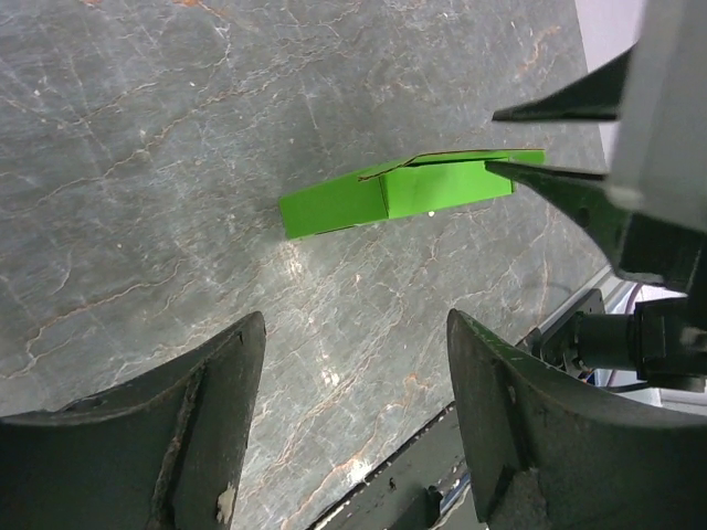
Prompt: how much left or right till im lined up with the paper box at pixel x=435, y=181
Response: 4.0 centimeters to the right

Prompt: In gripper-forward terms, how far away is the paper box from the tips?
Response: 9.0 centimeters

